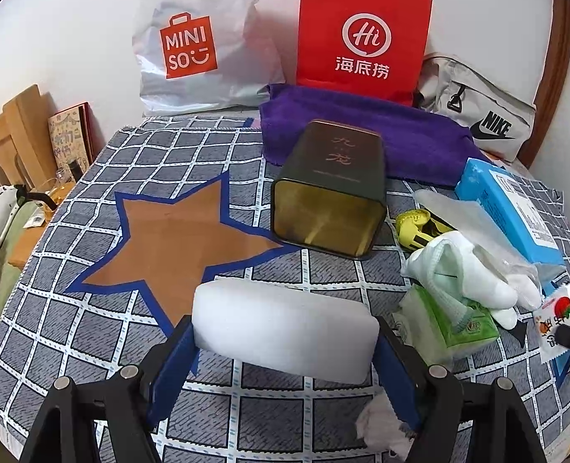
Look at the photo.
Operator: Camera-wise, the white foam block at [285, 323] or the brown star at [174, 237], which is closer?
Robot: white foam block
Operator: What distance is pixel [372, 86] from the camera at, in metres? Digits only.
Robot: 0.397
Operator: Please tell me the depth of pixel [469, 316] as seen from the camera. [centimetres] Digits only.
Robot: 10.6
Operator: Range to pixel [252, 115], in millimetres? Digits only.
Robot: 380
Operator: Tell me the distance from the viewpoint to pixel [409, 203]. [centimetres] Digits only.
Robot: 25.7
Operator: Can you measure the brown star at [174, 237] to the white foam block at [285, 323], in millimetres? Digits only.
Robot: 149
